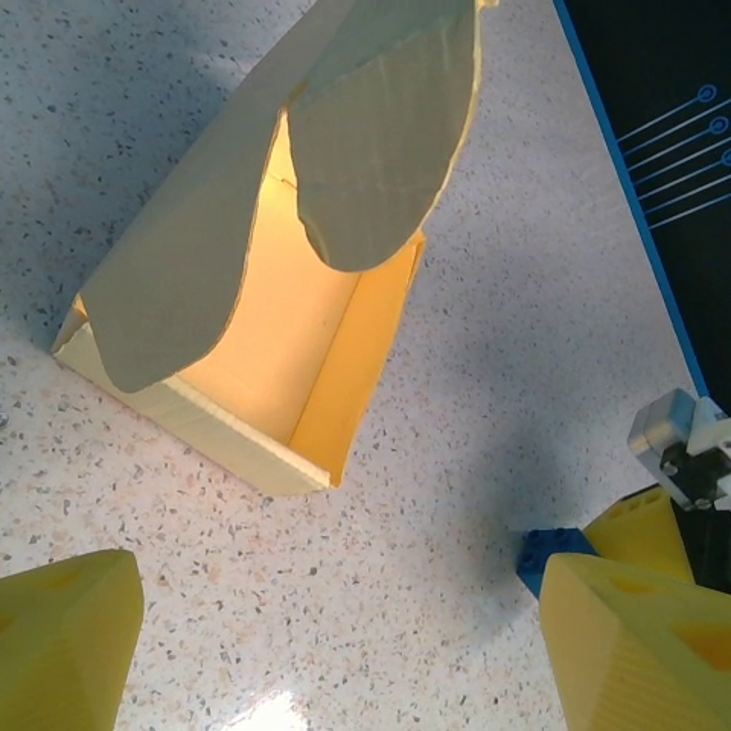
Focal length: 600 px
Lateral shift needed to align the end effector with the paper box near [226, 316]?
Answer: Left: 2.3 cm.
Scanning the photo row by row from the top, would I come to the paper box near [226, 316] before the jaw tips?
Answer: Yes.
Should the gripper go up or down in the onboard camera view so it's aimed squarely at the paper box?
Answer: Up.
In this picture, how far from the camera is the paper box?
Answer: 11.6 cm.
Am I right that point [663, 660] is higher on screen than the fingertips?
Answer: No.
